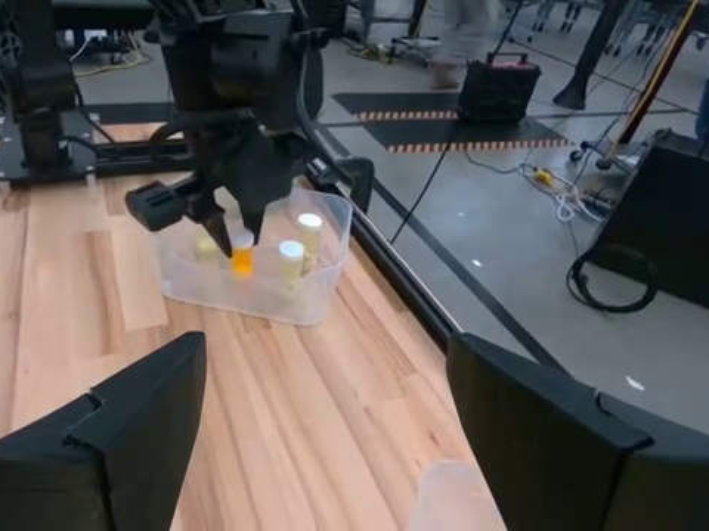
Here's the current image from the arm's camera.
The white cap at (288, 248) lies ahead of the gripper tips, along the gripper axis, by 14.0 inches.
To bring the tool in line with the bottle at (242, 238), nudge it left.
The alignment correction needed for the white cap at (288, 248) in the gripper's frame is 0.4 inches to the left and 3.7 inches down.
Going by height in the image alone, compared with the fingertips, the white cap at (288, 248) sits higher.
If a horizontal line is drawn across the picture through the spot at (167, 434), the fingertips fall above it.
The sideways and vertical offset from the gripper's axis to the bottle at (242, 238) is 2.2 inches to the left and 3.4 inches down.
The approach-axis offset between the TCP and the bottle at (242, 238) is 14.3 inches.
